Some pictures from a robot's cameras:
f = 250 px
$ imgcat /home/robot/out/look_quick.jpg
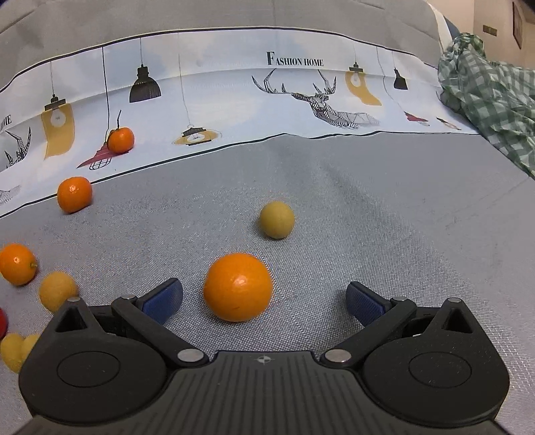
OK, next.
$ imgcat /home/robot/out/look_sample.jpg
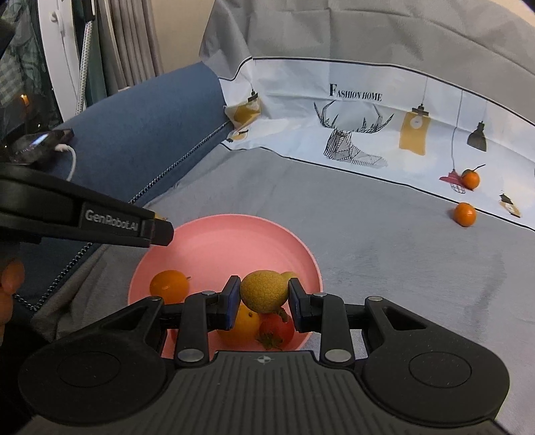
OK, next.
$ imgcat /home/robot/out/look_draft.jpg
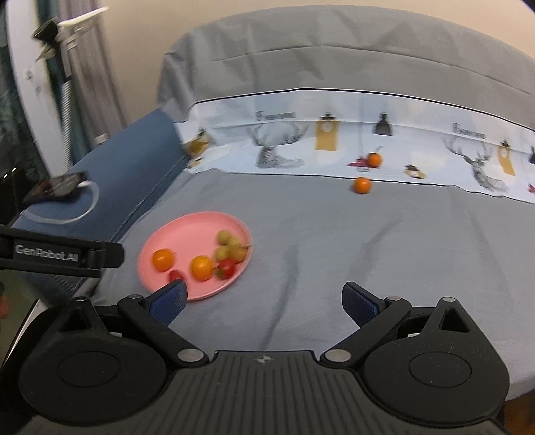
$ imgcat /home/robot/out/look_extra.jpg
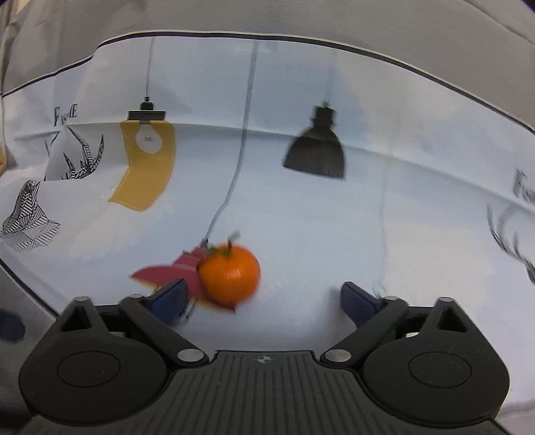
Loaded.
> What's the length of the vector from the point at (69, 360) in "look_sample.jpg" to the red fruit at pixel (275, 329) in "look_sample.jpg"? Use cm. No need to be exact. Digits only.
18
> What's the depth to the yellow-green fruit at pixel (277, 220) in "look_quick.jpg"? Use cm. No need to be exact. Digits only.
18
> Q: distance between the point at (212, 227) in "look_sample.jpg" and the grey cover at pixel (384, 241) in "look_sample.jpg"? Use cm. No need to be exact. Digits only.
22
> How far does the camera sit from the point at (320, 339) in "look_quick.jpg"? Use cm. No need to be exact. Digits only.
12
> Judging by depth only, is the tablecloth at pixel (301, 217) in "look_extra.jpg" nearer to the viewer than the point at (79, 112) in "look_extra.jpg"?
yep
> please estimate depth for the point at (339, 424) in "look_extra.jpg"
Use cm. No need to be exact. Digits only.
3
